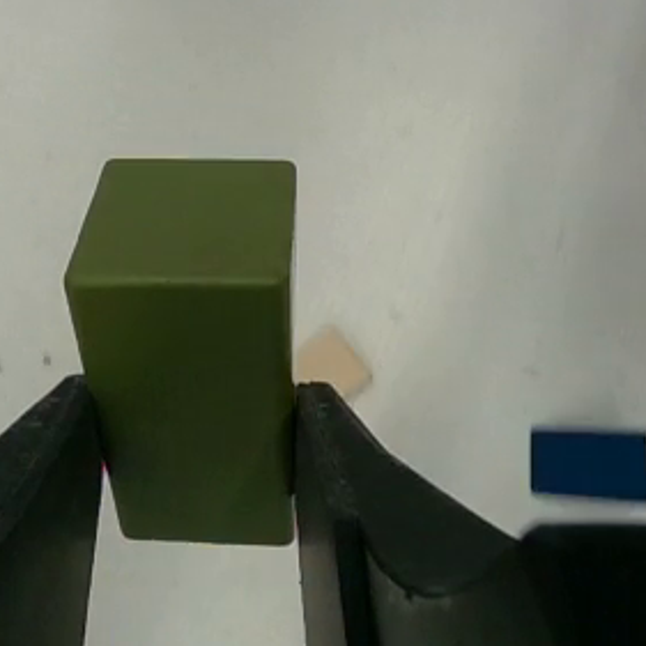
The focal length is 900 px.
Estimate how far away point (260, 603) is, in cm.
41.2
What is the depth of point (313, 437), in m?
0.120
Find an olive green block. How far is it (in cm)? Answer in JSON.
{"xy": [182, 258], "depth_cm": 12.1}
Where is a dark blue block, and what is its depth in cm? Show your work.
Location: (575, 463)
Opposite edges: (588, 498), (590, 431)
Apparent span = sqrt((590 - 588)^2 + (498 - 431)^2) = 67 px
Actual span: about 2.9 cm
Depth = focal length * actual span / apparent span = 900 * 2.9 / 67 = 39.0 cm
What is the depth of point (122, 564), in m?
0.429
